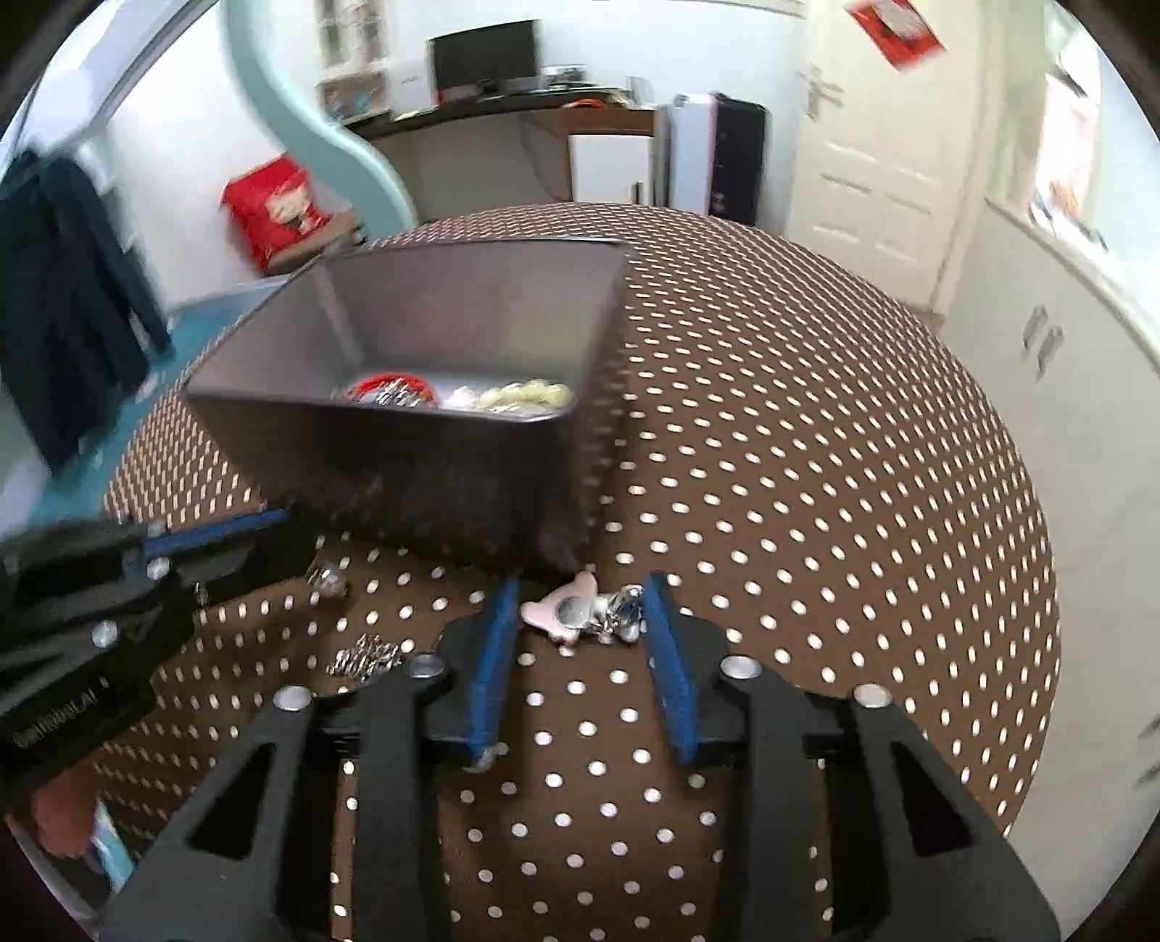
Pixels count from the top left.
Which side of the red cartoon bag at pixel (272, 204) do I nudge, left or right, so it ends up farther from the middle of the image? Right
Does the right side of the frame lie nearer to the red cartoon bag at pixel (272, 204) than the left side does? No
